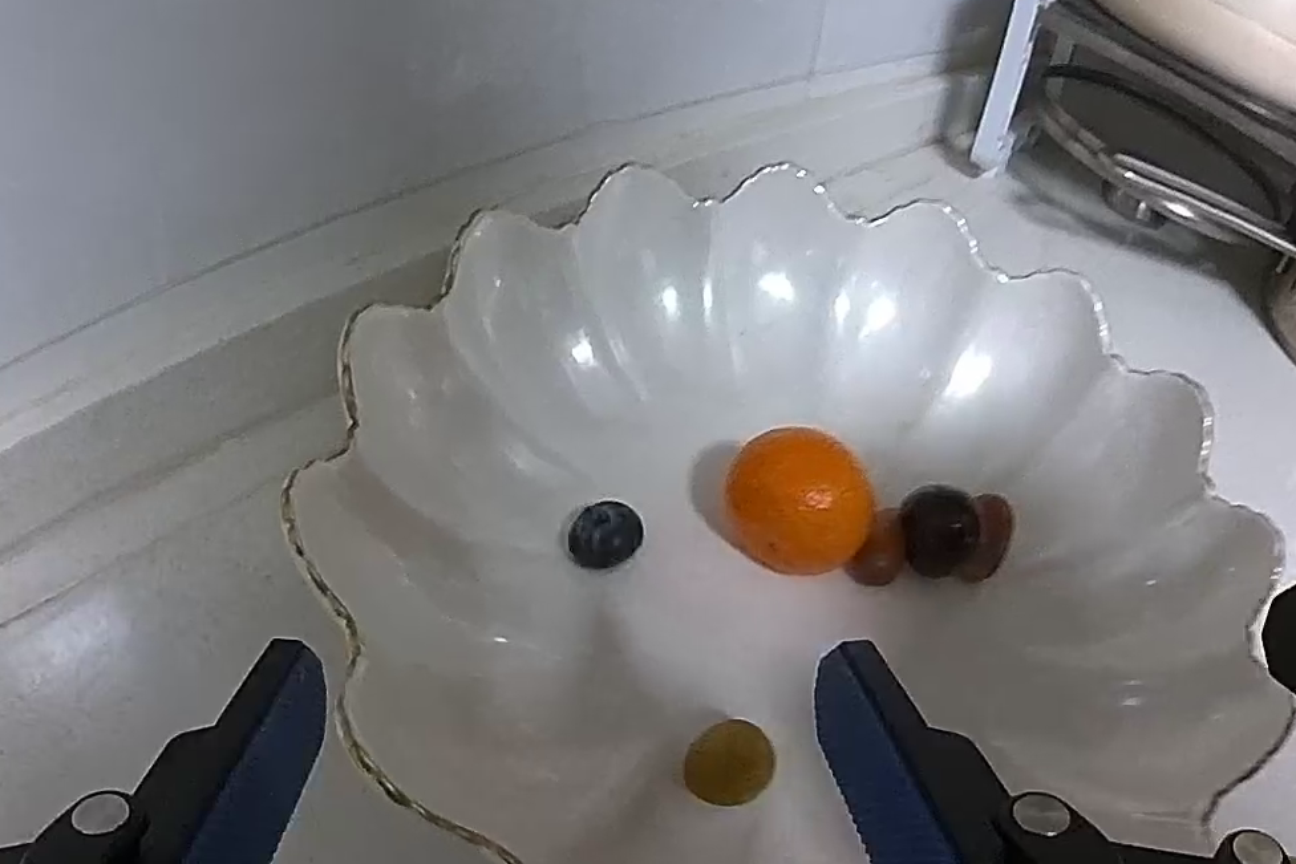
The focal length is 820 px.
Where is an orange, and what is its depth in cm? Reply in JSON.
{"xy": [796, 486], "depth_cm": 22.3}
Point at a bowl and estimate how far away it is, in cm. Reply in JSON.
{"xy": [523, 696], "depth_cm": 20.9}
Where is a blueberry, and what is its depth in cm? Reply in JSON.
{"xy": [604, 534], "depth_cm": 24.0}
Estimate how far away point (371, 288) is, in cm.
29.5
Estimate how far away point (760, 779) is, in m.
0.189
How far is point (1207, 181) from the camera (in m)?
0.422
